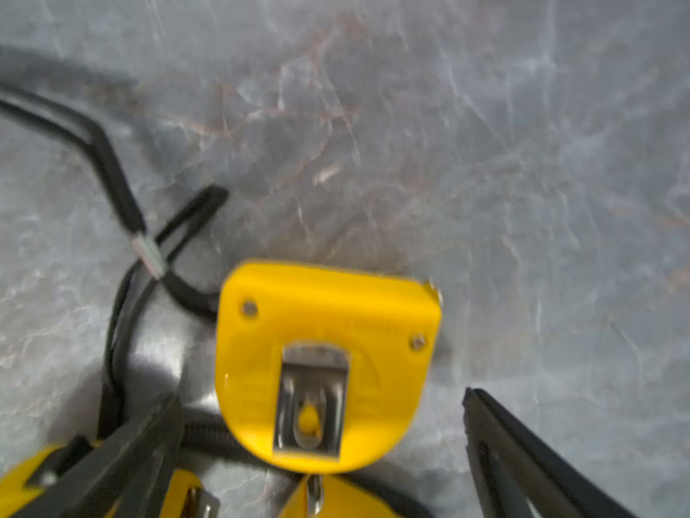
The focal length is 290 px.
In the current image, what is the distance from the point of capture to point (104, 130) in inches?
2.98

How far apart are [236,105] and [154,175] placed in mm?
31

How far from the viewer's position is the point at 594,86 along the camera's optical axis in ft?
0.293

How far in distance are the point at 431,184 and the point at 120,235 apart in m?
0.097

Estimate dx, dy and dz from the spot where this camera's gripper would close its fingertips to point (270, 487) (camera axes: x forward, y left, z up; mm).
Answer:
(18, 22, -36)

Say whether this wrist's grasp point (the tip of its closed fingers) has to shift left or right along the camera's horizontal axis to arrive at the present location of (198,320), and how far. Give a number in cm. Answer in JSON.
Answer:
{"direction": "left", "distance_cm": 4.1}

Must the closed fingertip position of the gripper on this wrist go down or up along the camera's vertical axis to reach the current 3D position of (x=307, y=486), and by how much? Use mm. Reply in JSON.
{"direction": "down", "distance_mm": 25}

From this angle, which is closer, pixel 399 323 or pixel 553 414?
pixel 399 323

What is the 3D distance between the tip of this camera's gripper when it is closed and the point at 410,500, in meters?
0.060

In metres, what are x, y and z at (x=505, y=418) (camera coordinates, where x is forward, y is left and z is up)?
(0.084, -0.043, -0.040)

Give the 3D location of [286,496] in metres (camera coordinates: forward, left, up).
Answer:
(0.115, 0.024, -0.087)

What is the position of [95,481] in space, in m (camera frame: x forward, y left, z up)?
(0.059, 0.054, -0.045)

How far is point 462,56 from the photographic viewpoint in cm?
8.3

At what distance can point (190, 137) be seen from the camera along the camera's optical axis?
7.9cm

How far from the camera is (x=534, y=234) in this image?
99 mm

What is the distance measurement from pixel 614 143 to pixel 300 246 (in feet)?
0.327

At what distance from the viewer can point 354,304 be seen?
0.074 metres

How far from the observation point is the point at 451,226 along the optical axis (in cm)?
9.5

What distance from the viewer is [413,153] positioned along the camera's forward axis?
8.8 centimetres

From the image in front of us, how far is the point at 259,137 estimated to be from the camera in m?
0.081

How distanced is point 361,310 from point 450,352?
50mm

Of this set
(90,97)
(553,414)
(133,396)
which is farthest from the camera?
(553,414)

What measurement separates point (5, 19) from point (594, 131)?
16.7 centimetres

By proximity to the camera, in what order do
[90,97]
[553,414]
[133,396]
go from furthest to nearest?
[553,414] > [133,396] > [90,97]

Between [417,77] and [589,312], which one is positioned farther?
[589,312]

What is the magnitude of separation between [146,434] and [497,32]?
0.461 ft

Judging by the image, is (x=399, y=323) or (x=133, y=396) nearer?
(x=399, y=323)
